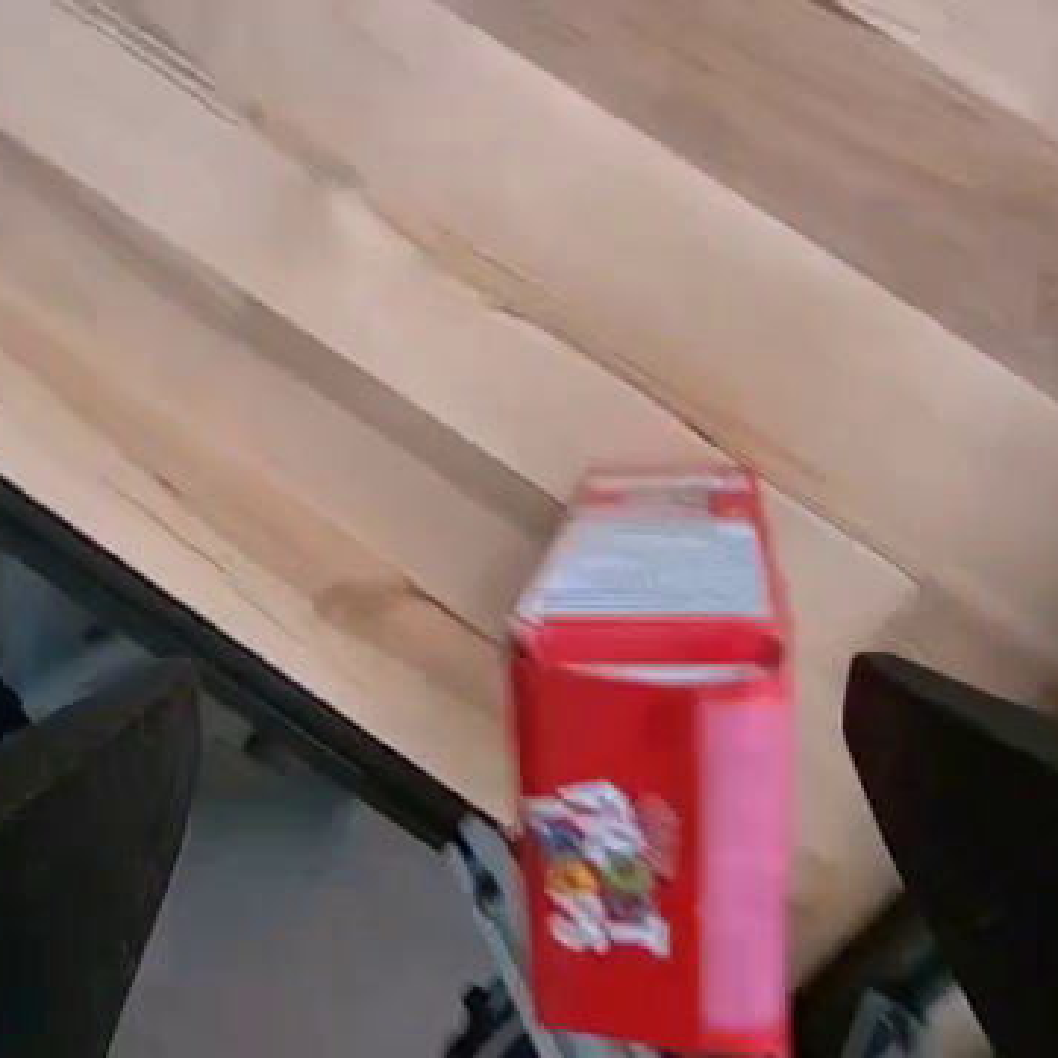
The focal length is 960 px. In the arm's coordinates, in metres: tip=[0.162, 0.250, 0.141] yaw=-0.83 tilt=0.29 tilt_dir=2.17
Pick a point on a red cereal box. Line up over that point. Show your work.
Red cereal box: pixel (650, 680)
Spot straight below the gripper: (654, 426)
Offset right in the picture ≈ 0.011 m
Offset up in the picture ≈ -0.013 m
Picture right, in the arm's axes = (cos(yaw), sin(yaw)) = (cos(-0.83), sin(-0.83)) = (0.675, -0.738)
Picture up, in the arm's axes = (-sin(yaw), cos(yaw)) = (0.738, 0.675)
Move = offset right × picture right + offset up × picture up = 0.011 × (0.675, -0.738) + (-0.013) × (0.738, 0.675) = (-0.002, -0.017) m
New position = tip + move = (0.162, 0.250) + (-0.002, -0.017) = (0.160, 0.233) m
Length of the move = √((-0.002)² + (-0.017)²) = 0.017 m
Lined up before moving (within 0.02 m)? 0.017 < 0.02, so yes
